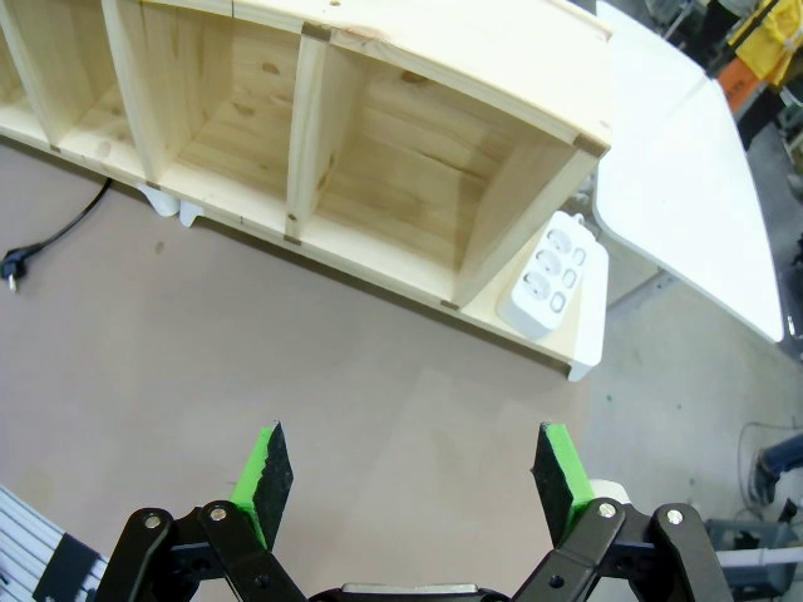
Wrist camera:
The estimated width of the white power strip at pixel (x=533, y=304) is 68 mm.
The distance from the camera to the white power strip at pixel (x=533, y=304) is 501 mm.
